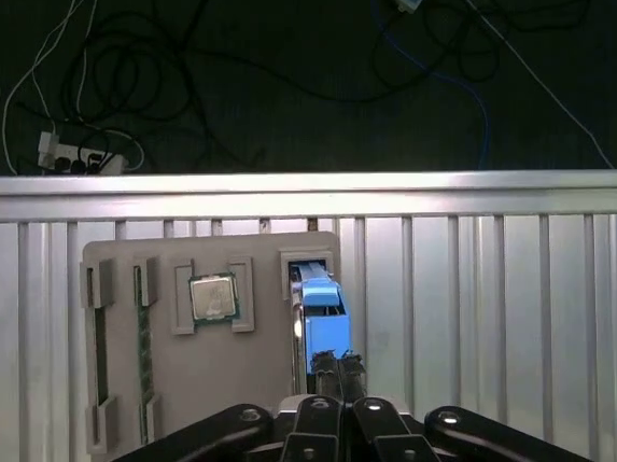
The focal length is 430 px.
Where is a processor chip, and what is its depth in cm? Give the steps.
Position in the image: (213, 292)
Edge pixels: (211, 276), (216, 320)
Apparent size = sqrt((216 - 211)**2 + (320 - 276)**2) = 44 px
Physical size ~ 3.5 cm
Distance = focal length * physical size / apparent size = 430 * 3.5 / 44 = 34.2 cm
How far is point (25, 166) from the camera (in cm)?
116.7
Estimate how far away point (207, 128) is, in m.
1.173
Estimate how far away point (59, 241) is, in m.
0.347
